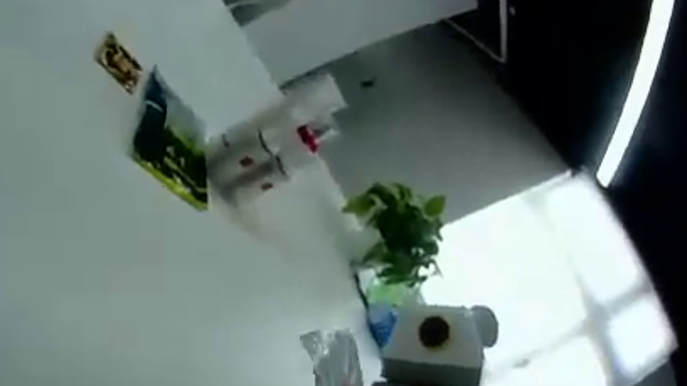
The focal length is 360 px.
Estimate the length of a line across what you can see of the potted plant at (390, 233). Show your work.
True size ≈ 35.7 cm
Endpoints: (384, 284), (397, 184)
Apparent size = √((397 − 384)² + (284 − 184)²) = 101 px
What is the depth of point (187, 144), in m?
0.380
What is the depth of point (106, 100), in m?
0.258
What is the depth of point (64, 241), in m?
0.176
